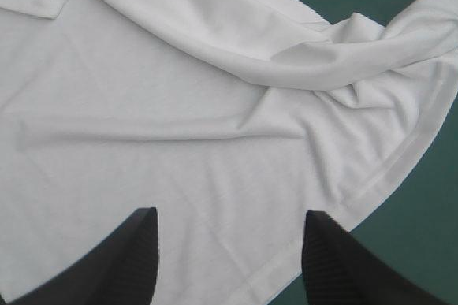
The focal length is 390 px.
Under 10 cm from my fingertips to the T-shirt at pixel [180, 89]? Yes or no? no
